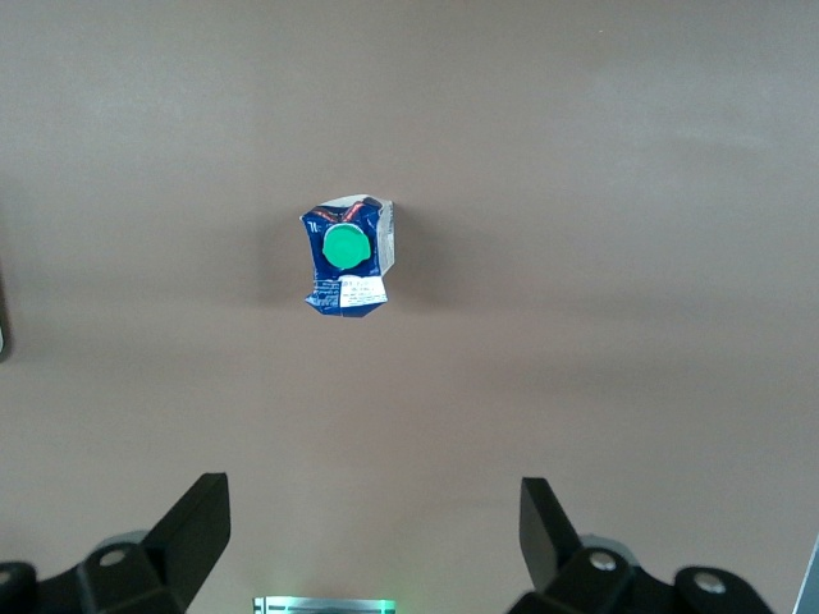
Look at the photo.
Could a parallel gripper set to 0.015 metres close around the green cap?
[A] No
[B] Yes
[A] No
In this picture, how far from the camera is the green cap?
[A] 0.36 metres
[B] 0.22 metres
[A] 0.36 metres
